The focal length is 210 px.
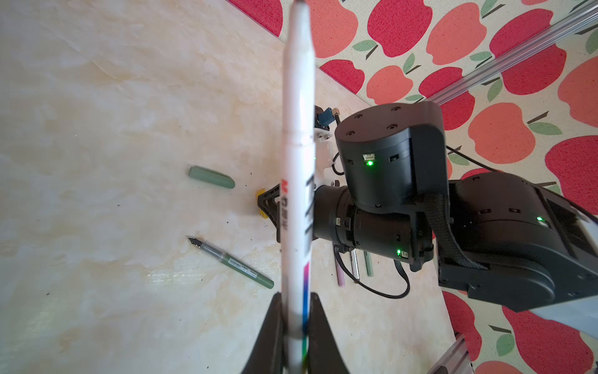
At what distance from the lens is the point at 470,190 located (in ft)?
0.546

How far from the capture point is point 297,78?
0.052 m

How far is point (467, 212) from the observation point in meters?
0.157

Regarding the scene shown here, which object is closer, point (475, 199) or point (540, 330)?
point (475, 199)

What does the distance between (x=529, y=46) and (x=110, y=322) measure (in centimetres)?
106.8

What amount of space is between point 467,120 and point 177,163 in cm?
89.5

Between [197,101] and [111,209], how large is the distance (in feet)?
0.563

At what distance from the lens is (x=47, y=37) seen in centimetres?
21.3

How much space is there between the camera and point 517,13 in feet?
1.816

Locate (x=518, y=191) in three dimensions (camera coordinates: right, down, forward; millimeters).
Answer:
(163, 6, 152)

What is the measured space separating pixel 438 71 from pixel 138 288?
3.004 ft

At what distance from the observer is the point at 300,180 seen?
59 mm

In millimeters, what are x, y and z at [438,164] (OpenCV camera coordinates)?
(88, -10, 128)

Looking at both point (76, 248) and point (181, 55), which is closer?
point (76, 248)

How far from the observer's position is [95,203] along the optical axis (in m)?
0.198

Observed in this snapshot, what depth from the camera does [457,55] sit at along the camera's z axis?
0.653m

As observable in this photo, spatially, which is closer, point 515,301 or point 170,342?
point 515,301
